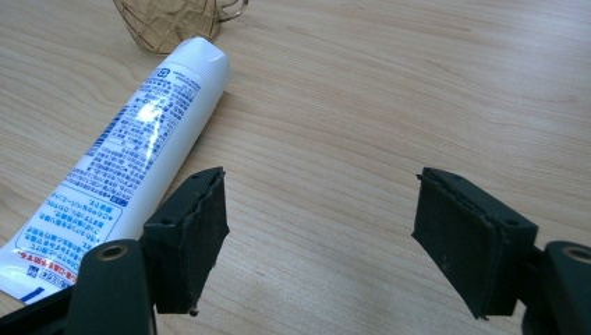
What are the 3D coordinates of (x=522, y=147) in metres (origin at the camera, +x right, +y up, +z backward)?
(0.135, 0.012, -0.178)

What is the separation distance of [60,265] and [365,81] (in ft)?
0.662

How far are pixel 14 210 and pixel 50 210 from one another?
0.044 m

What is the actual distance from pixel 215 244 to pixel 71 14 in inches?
12.04

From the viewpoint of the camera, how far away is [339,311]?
12.9 centimetres

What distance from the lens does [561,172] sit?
0.168 m

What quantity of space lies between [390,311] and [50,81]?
269mm

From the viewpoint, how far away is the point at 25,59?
9.31 inches

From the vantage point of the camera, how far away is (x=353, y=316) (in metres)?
0.128

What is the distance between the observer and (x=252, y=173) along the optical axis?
17.0cm

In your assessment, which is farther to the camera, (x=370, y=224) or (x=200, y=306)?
(x=370, y=224)

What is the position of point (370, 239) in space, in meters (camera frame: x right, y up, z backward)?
(0.036, -0.035, -0.147)

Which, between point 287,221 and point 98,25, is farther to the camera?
point 98,25

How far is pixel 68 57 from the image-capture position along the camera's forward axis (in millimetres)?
236

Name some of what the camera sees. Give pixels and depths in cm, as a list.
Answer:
- tube (133, 152): 14.5 cm
- cup (174, 21): 22.2 cm

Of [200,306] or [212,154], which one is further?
[212,154]

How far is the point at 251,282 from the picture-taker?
0.136 meters

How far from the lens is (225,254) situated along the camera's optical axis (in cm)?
14.4
